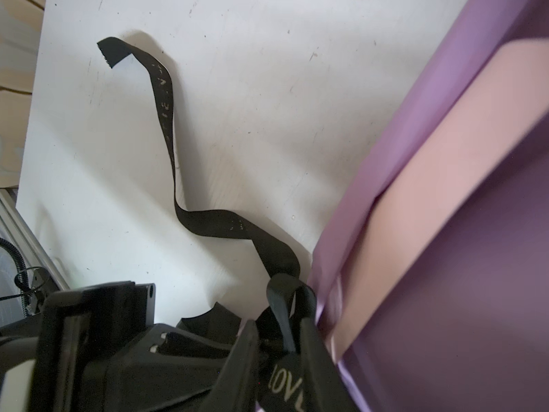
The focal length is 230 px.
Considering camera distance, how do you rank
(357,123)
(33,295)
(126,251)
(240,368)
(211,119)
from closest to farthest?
1. (240,368)
2. (357,123)
3. (211,119)
4. (126,251)
5. (33,295)

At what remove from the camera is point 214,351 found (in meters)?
0.147

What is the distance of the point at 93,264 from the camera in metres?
0.325

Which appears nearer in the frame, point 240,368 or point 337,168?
point 240,368

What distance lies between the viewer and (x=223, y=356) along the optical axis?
5.74 inches

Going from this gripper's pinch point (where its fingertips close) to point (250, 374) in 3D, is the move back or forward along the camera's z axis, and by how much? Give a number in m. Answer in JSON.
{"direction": "back", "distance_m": 0.024}

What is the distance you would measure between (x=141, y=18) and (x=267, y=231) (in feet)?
0.833

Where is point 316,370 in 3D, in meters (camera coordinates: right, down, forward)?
(0.012, 0.045, 0.068)

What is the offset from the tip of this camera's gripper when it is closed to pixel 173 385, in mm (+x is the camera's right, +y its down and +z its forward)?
(-47, 29, 13)

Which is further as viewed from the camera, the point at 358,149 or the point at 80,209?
the point at 80,209

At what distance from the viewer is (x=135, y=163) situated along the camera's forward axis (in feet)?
0.876

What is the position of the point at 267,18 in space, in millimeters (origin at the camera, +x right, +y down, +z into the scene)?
(-5, -137, 176)

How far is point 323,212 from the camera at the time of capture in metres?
0.168

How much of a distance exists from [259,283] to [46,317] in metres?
0.130

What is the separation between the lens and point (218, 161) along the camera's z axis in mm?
209

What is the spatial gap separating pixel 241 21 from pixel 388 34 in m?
0.118

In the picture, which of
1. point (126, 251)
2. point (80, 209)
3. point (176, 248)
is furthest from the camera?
point (80, 209)

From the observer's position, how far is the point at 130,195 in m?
0.276

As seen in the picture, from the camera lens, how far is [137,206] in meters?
0.270

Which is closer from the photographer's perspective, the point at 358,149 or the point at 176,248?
the point at 358,149

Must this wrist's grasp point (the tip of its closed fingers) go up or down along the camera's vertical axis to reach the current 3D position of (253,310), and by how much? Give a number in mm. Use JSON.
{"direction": "down", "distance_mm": 37}

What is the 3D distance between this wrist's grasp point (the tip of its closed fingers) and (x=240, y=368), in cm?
2.9

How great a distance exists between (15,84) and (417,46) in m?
0.623

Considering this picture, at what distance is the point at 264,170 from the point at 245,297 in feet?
0.349

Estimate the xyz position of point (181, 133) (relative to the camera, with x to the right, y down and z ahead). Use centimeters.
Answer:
(-9.1, -6.7, 22.8)

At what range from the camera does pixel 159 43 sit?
0.768 feet

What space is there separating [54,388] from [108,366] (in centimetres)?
2.1
